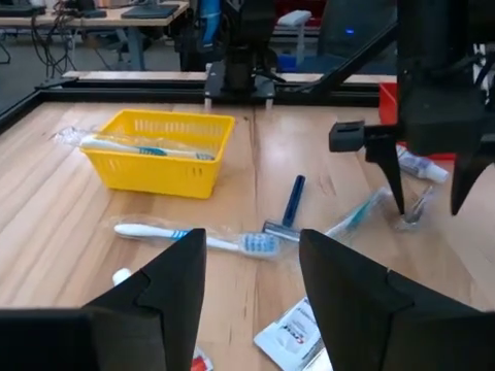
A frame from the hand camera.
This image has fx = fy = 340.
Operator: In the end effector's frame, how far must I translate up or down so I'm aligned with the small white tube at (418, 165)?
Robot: down: 5.5 cm
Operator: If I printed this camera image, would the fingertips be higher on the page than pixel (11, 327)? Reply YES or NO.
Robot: YES
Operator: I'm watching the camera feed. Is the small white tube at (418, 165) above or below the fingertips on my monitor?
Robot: above
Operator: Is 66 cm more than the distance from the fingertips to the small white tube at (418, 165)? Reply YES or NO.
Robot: YES
